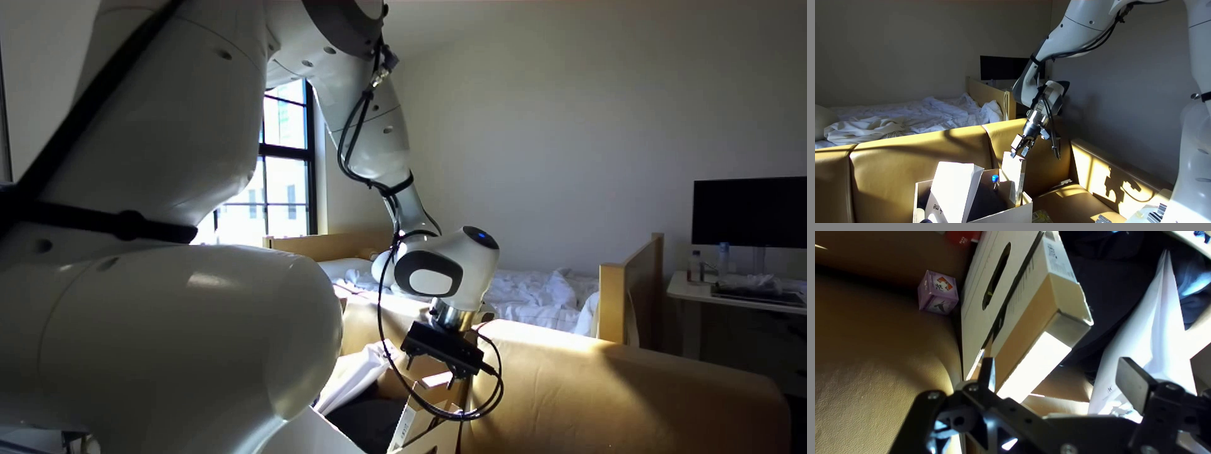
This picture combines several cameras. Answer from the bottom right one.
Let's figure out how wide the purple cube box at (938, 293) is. about 3.5 inches
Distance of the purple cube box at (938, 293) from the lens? about 17.6 inches
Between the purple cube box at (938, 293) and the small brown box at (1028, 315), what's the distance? about 12.2 inches
